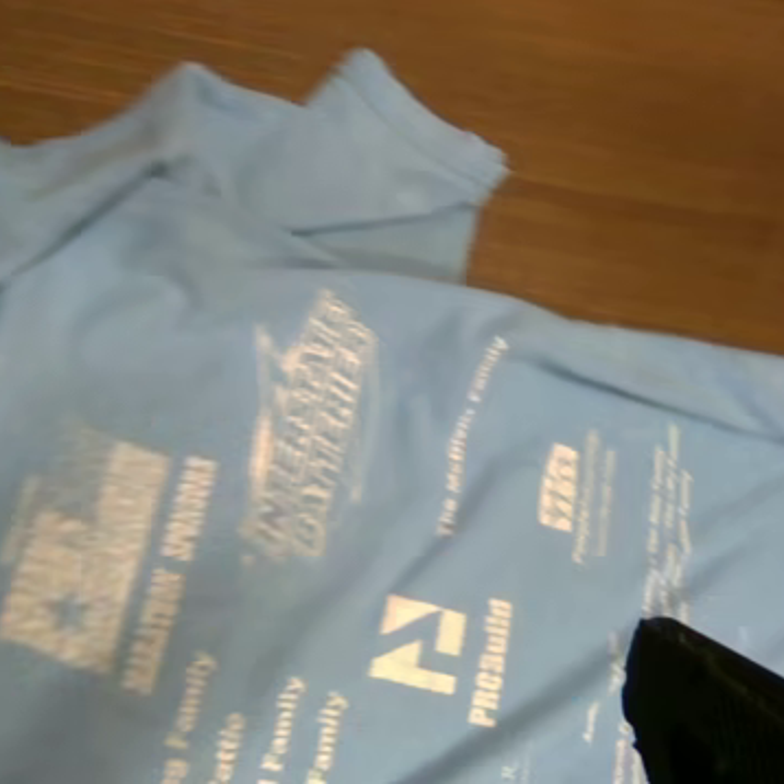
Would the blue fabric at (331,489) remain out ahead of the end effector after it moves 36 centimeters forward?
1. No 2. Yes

1

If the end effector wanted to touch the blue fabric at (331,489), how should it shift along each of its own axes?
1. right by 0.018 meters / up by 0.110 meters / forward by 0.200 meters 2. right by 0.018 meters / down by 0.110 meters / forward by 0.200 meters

2

